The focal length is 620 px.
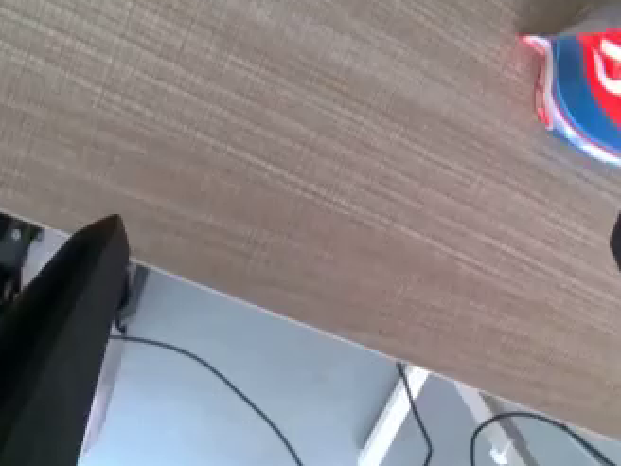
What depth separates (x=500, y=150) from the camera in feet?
0.936

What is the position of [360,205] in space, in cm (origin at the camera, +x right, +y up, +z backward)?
(2.3, 1.2, -28.5)

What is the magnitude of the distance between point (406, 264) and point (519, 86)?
3.78 inches

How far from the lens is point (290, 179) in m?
0.277

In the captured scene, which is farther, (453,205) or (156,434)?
(156,434)

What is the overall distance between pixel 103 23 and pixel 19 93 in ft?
0.146

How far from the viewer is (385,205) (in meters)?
0.287

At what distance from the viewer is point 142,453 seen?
1.115m

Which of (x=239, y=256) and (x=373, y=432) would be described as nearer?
(x=239, y=256)

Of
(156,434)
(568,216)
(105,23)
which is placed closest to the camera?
(105,23)

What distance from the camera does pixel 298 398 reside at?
44.64 inches

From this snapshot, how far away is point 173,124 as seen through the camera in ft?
0.860

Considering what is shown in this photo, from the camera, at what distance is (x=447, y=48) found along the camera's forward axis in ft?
0.874

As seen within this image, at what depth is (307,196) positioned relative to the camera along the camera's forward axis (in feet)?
0.920

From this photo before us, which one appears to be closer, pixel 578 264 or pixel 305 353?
pixel 578 264

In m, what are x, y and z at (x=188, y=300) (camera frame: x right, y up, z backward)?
(-0.211, -0.117, -1.056)

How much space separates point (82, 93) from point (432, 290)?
0.602 ft

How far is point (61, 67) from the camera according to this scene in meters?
0.249

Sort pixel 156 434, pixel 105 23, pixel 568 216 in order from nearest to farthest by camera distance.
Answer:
1. pixel 105 23
2. pixel 568 216
3. pixel 156 434

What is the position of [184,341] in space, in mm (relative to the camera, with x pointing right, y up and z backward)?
(-222, -192, -1071)

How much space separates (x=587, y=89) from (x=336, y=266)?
136 millimetres

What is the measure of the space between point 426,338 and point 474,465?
3.414 ft

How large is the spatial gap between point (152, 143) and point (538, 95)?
167 millimetres
